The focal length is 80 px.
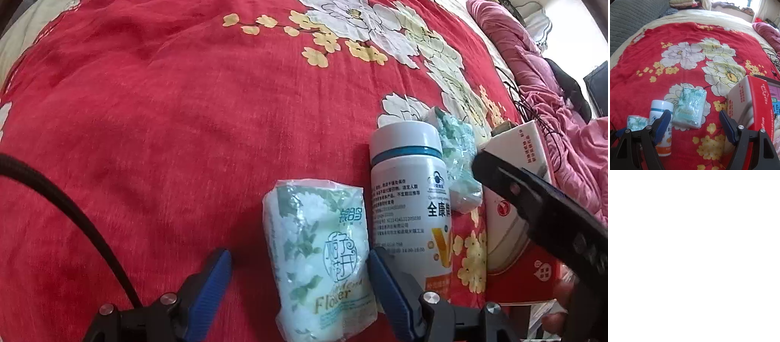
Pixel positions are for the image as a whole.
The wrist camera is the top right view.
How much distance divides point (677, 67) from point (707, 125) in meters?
0.175

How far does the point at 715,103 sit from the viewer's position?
0.574ft

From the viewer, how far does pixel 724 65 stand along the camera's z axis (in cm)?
24.0

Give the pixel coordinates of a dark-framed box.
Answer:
(779,104)

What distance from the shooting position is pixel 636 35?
1.375 ft

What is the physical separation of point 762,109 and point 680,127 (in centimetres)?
15.6

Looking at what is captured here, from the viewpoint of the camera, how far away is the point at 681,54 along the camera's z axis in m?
0.270

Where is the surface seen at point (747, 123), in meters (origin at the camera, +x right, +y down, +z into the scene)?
(0.075, 0.053, 0.087)

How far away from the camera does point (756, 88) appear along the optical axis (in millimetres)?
104

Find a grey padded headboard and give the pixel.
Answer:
(619, 19)

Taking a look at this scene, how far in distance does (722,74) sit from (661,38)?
0.343 meters

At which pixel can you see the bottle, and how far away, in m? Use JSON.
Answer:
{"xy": [667, 135], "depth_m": 0.117}

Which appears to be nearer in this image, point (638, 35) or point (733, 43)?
point (733, 43)

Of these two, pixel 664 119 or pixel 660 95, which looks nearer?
pixel 664 119

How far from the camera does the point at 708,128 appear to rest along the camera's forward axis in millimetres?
148

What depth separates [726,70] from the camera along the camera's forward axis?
23.0cm

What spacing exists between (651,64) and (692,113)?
21.9 cm

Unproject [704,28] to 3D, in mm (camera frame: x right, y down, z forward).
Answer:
(55, -322, 375)

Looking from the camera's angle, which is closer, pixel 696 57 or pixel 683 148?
pixel 683 148

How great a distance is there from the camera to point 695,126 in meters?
0.131
